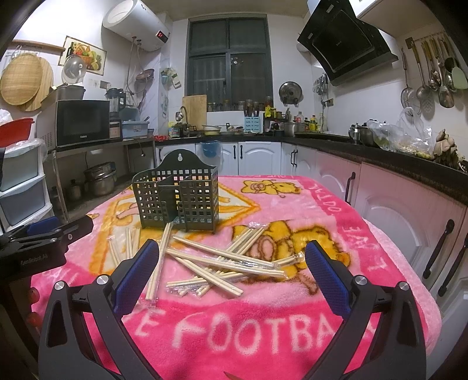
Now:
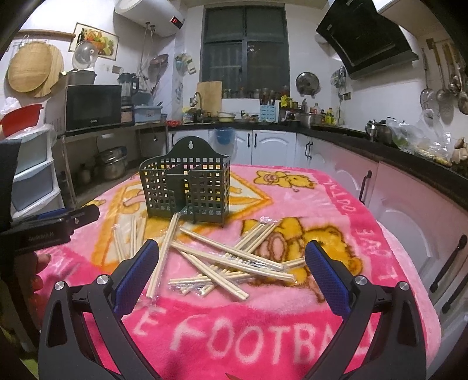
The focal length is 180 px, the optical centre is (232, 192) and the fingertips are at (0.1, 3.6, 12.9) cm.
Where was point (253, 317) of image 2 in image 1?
[249, 311]
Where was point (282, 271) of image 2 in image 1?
[273, 269]
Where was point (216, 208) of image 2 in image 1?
[207, 216]
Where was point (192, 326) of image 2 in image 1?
[192, 323]
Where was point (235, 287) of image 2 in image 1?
[229, 285]
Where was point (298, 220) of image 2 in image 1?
[285, 223]
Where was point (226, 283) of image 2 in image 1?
[221, 282]
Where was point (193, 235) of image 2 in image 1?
[186, 242]
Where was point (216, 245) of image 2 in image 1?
[209, 249]
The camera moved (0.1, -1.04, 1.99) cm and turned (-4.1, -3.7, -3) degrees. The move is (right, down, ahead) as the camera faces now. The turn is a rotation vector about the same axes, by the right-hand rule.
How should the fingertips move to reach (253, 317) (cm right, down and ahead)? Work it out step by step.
Match in image 1: (249, 311)
Lens distortion: too large to triangulate
Depth by eye ≈ 15.4 cm
Right of the camera ≈ 2.2 cm
Down from the camera ≈ 13.1 cm
From the fingertips = (right, down, depth) - fingertips = (2.2, 13.1, 15.4) - (0.1, 3.6, 12.9) = (2.1, 9.5, 2.5) cm
Is that point where the fingertips would close? no
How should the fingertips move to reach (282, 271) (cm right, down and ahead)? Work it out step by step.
Match in image 1: (273, 269)
Lens distortion: too large to triangulate
Depth by eye ≈ 21.7 cm
Right of the camera ≈ 6.7 cm
Down from the camera ≈ 10.6 cm
From the fingertips = (right, down, depth) - fingertips = (6.7, 10.6, 21.7) - (0.1, 3.6, 12.9) = (6.6, 7.0, 8.8) cm
Is that point where the fingertips would close? no
